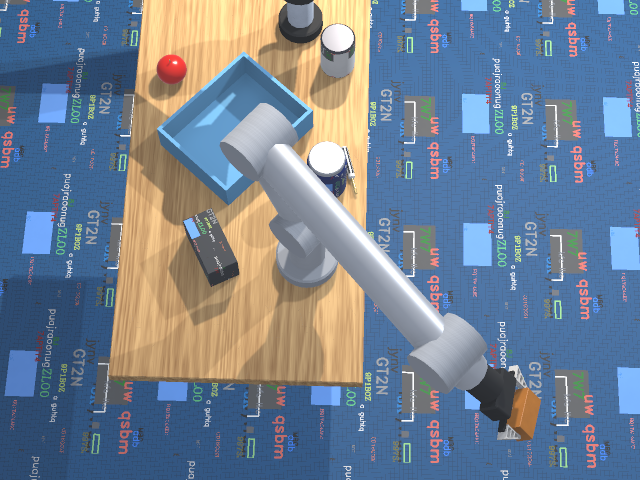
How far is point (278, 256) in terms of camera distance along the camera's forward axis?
9.036 ft

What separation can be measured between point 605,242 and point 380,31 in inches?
35.09

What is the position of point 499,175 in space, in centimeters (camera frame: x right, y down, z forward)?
(49.6, -17.8, 377.6)

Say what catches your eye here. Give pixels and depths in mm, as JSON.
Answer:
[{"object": "box", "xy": [211, 247], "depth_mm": 2721}, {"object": "block", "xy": [524, 413], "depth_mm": 2503}]

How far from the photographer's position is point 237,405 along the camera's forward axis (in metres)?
3.533

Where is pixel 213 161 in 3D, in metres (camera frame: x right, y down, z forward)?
(-0.224, -0.165, 2.871)

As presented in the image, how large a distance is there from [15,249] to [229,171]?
106.7 centimetres

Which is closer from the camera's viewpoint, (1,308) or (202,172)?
(202,172)

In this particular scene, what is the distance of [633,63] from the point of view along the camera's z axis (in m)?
3.907

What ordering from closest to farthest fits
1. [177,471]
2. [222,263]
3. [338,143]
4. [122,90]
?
[222,263] < [338,143] < [177,471] < [122,90]

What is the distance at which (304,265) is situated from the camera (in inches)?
107.11

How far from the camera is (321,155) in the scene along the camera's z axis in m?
2.738

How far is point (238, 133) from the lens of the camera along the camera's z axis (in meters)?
2.416

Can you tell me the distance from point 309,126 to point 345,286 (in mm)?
362

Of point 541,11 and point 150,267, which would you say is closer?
point 150,267

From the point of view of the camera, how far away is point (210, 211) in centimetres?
275.1

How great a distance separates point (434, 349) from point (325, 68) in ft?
2.694

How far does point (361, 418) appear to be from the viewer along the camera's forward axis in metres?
3.518
